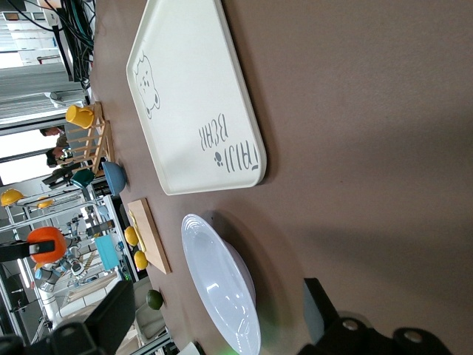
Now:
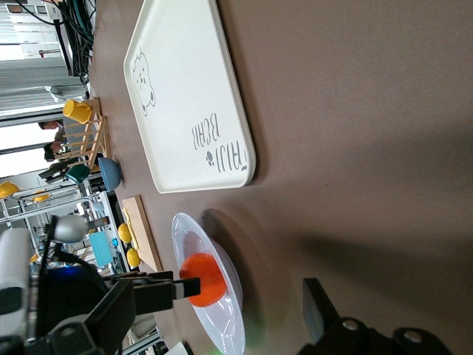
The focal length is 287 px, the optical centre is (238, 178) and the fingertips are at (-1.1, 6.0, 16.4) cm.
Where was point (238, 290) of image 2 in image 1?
[251, 289]
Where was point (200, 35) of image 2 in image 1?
[206, 35]
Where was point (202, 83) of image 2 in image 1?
[209, 84]
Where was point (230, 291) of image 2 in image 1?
[244, 291]
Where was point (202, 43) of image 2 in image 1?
[208, 43]
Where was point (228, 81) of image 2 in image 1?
[236, 81]
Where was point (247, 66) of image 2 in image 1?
[256, 66]
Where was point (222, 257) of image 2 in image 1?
[234, 257]
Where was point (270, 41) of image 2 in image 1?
[278, 39]
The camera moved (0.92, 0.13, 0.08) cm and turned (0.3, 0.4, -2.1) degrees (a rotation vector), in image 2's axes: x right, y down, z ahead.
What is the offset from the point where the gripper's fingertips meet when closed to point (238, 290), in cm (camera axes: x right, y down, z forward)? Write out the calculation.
In image 1: (251, 289)
Lens distortion: small
Corrected for the turn = (251, 289) rotated by (-0.3, -0.4, 2.1) degrees = (245, 291)
Disparity in x = 245 - 238 = 7 px, too small to triangulate
Depth by eye ~ 35.4 cm
Right of the camera = (x - centre x) * depth / focal length = (238 - 238) * 35.4 / 287 = 0.0 cm
Down from the camera = (y - centre y) * depth / focal length = (290 - 178) * 35.4 / 287 = 13.8 cm
From the fingertips = (right, down, depth) - fingertips = (0.0, 13.8, 35.4) - (-1.1, 6.0, 16.4) = (1.1, 7.8, 19.0) cm
Between the fingers? no
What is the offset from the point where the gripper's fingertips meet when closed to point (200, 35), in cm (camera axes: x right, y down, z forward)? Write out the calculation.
In image 1: (206, 35)
Lens distortion: small
Corrected for the turn = (206, 35) rotated by (-0.3, -0.4, 2.1) degrees = (209, 36)
Disparity in x = 209 - 200 = 9 px, too small to triangulate
Depth by eye ~ 29.9 cm
Right of the camera ~ -4.0 cm
Down from the camera ~ -15.1 cm
From the fingertips = (right, down, depth) - fingertips = (-4.0, -15.1, 29.9) - (-1.1, 6.0, 16.4) = (-2.9, -21.1, 13.5) cm
Between the fingers? no
